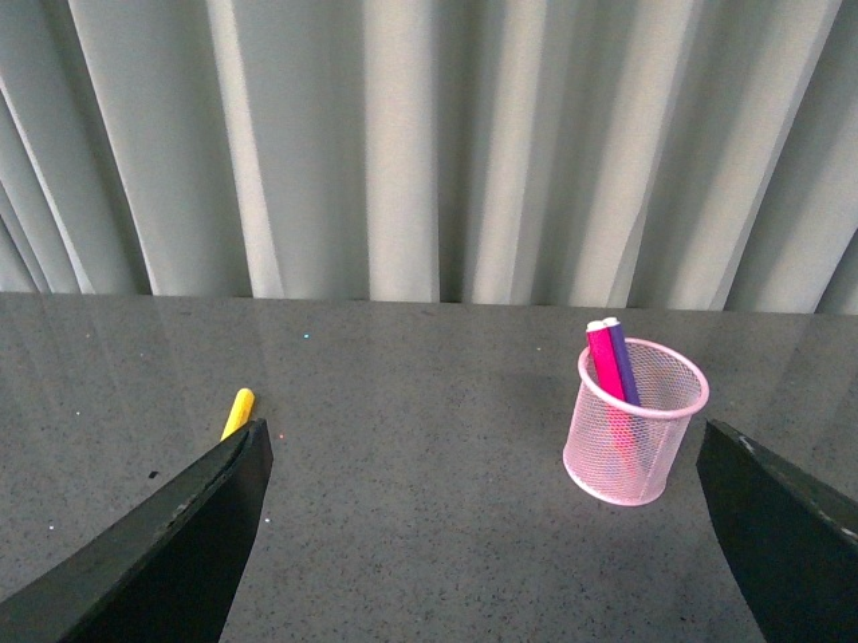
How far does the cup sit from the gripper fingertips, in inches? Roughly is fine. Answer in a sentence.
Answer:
It's 12 in.
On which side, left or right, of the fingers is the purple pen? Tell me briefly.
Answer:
Right, as far as I can tell.
